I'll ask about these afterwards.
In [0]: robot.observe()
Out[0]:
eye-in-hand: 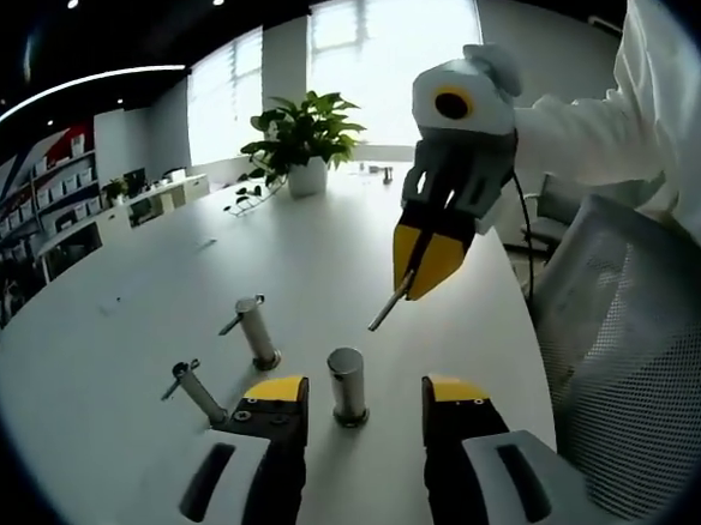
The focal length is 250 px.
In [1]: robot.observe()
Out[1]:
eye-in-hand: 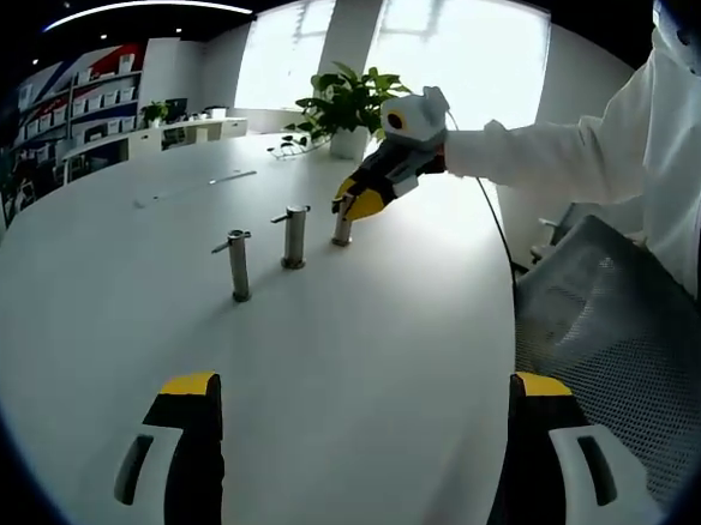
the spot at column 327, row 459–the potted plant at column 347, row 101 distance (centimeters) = 90.1
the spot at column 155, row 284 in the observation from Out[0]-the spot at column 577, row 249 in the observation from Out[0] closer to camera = spot at column 577, row 249 in the observation from Out[0]
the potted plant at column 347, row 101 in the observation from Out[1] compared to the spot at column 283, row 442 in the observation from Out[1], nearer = spot at column 283, row 442 in the observation from Out[1]
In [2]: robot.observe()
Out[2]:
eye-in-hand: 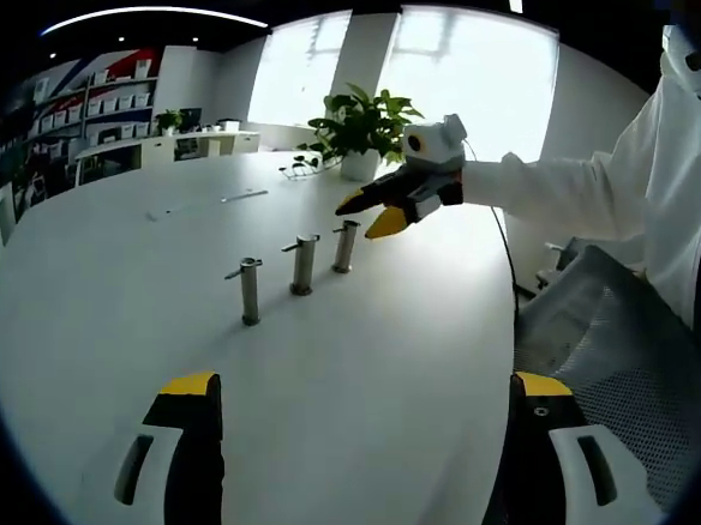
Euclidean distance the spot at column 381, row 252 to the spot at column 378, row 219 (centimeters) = 12.1
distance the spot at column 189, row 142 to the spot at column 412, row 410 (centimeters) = 457.5
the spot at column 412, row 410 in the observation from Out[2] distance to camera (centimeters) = 17.2
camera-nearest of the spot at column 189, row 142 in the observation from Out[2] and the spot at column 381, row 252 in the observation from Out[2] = spot at column 381, row 252 in the observation from Out[2]
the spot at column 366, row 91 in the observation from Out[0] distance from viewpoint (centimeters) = 209.9
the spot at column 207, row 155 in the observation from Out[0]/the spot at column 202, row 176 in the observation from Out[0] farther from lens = spot at column 207, row 155 in the observation from Out[0]
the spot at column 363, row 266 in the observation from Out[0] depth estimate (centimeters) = 36.5
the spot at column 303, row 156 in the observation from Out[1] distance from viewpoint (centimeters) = 77.6
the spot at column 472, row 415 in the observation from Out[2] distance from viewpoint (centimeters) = 17.0
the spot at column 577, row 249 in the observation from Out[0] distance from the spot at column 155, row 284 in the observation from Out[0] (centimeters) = 61.1
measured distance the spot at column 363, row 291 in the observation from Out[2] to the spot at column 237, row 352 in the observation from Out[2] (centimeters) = 16.5
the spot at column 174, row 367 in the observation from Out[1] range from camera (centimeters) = 14.0
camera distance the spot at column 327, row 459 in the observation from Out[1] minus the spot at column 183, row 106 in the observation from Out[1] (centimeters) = -239.2
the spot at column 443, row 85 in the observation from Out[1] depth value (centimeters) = 190.4
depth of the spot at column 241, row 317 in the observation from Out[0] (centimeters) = 17.6
